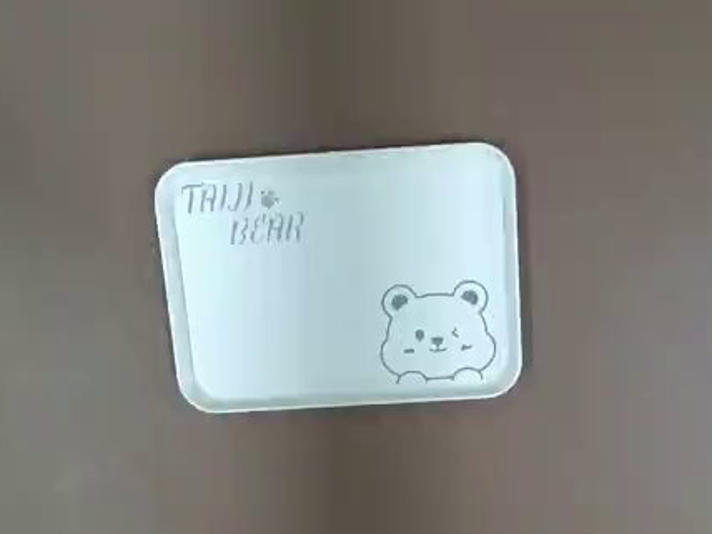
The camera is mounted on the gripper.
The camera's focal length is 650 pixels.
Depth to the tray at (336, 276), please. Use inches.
22.4 in, roughly.
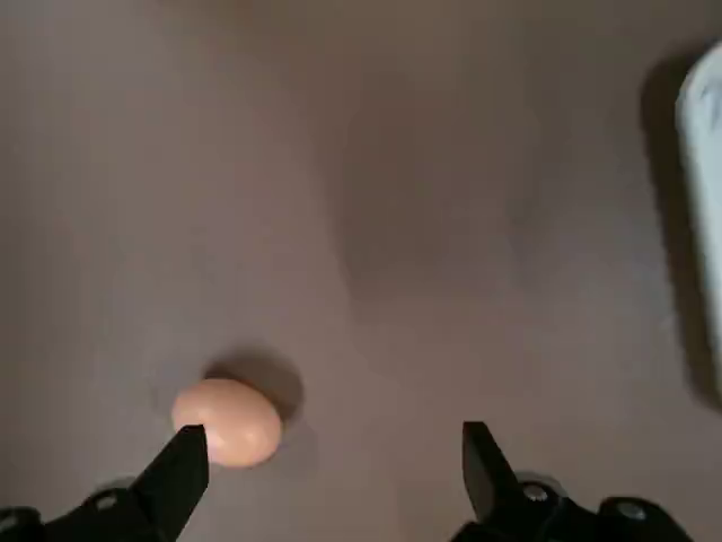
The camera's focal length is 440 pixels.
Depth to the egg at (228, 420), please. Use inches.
8.7 in, roughly.
